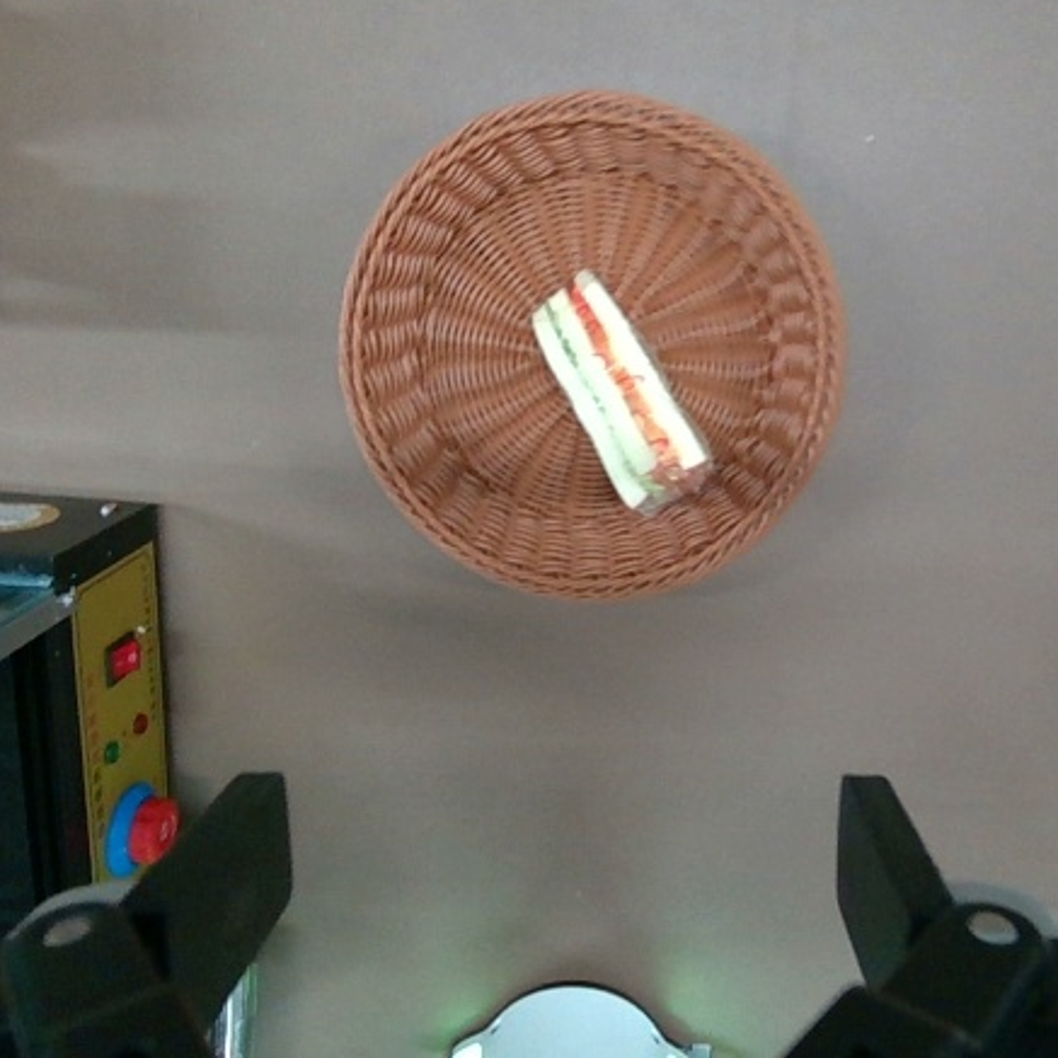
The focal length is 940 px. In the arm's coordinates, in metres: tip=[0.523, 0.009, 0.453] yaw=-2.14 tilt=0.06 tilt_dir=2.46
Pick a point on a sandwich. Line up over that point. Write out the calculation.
Sandwich: pixel (616, 393)
Going straight down, the gripper lands at: (618, 442)
Gap right in the image ≈ -0.001 m
Gap up in the image ≈ 0.024 m
Image right, in the arm's axes = (cos(yaw), sin(yaw)) = (cos(-2.14), sin(-2.14)) = (-0.539, -0.842)
Image up, in the arm's axes = (-sin(yaw), cos(yaw)) = (0.842, -0.539)
Move = gap right × image right + gap up × image up = -0.001 × (-0.539, -0.842) + 0.024 × (0.842, -0.539) = (0.021, -0.012) m
Target = tip + move = (0.523, 0.009) + (0.021, -0.012) = (0.544, -0.003) m
Length of the move = √(0.021² + (-0.012)²) = 0.024 m
Lined up before the move (within 0.02 m)? 0.024 ≥ 0.02, so no
